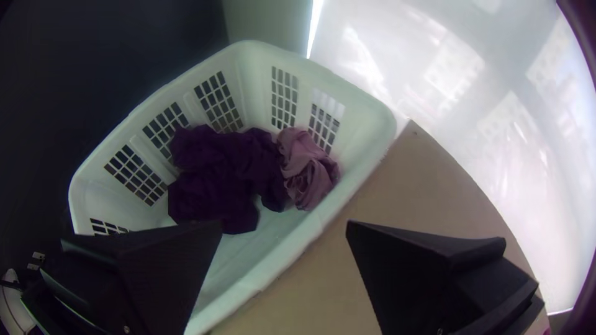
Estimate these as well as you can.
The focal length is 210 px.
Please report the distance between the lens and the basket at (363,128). About 344 millimeters from the camera.
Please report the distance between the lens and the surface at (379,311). About 71 millimeters from the camera.
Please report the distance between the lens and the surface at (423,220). About 267 millimeters from the camera.
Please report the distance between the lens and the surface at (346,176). About 264 millimeters from the camera.
